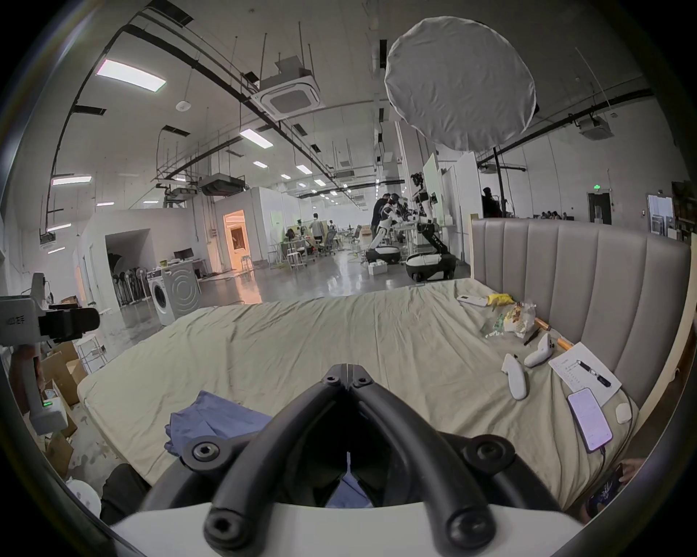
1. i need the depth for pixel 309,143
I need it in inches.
287.9 inches
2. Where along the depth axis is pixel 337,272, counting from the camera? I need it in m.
4.328 meters
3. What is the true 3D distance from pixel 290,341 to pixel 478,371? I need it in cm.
62.3 centimeters
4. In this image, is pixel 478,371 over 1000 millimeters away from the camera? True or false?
false
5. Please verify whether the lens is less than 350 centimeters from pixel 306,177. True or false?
false
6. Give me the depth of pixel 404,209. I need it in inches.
103.3 inches
